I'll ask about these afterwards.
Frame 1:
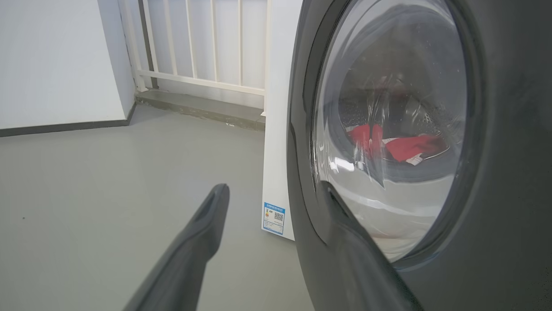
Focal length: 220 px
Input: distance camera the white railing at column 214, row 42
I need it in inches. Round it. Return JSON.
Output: {"result_in": 47}
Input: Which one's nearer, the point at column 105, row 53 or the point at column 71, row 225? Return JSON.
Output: {"result": "point at column 71, row 225"}
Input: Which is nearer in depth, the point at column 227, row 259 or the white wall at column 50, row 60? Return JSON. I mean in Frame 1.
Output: {"result": "point at column 227, row 259"}
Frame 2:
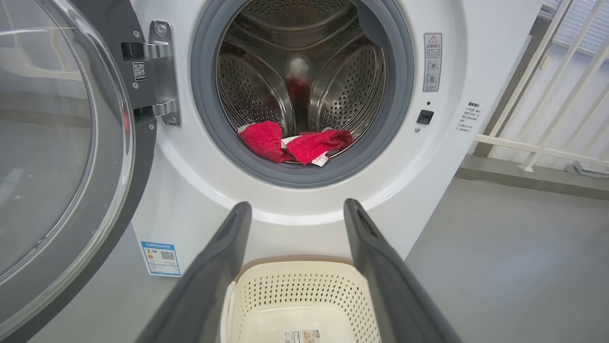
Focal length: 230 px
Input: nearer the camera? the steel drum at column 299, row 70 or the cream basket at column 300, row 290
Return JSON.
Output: {"result": "cream basket"}
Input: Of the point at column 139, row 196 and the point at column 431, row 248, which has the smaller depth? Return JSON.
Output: {"result": "point at column 139, row 196"}
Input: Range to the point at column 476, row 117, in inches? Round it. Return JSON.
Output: {"result_in": 14}
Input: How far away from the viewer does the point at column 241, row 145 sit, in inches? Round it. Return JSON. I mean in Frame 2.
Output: {"result_in": 16}
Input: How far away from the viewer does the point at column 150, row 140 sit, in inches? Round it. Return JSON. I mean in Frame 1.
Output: {"result_in": 47}
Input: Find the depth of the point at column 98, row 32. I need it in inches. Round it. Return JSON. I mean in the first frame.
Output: {"result_in": 42}
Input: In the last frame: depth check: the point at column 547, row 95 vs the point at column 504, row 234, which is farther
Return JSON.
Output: {"result": "point at column 547, row 95"}
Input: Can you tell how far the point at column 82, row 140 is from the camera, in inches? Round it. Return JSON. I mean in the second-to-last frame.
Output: {"result_in": 46}
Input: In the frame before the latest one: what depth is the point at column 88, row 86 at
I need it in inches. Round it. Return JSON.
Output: {"result_in": 46}
